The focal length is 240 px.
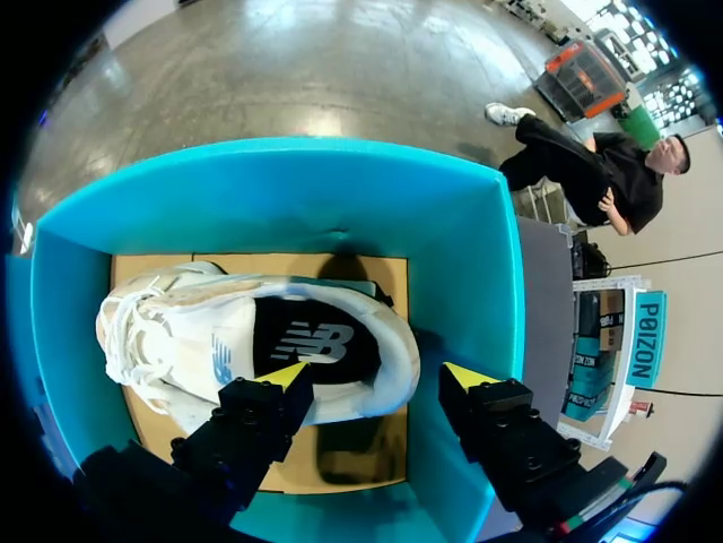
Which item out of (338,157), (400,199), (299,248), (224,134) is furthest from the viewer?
(224,134)

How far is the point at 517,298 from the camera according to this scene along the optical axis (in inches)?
3.75

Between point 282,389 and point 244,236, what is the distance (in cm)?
12.1

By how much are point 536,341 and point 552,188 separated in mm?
1812

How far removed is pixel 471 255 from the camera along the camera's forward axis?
12.5cm

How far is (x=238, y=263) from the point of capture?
19.0cm

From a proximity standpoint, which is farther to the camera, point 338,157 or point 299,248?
point 299,248

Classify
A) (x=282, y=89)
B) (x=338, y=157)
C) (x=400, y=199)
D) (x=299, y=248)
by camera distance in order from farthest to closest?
1. (x=282, y=89)
2. (x=299, y=248)
3. (x=400, y=199)
4. (x=338, y=157)

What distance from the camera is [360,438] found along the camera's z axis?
0.664 feet

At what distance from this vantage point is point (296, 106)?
995 millimetres

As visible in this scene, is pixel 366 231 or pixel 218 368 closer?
pixel 218 368

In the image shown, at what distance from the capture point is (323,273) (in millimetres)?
208

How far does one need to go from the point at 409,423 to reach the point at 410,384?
159mm

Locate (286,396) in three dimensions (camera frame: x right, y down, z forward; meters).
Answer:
(-0.034, 0.045, 0.077)

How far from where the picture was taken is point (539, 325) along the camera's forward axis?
0.28 meters

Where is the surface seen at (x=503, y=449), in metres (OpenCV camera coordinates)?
(0.035, 0.048, 0.047)

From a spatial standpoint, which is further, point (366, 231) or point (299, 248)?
point (299, 248)

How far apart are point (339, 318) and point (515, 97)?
2641 millimetres

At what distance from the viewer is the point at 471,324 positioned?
127 millimetres

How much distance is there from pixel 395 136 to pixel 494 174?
4.073 feet

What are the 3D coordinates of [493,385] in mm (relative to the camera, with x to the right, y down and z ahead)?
(46, 42, 80)

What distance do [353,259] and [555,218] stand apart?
6.037ft

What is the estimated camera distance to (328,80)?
1055 mm
